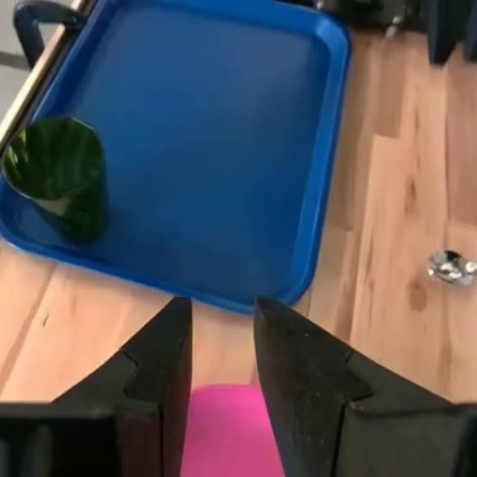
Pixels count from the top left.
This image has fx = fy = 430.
**If I push the green cup from its right side, will it move toward the centre or away from the centre of the photo?**
away from the centre

**Panning which way, left or right, would be a mistake if you want the green cup centred in the shot?**
right

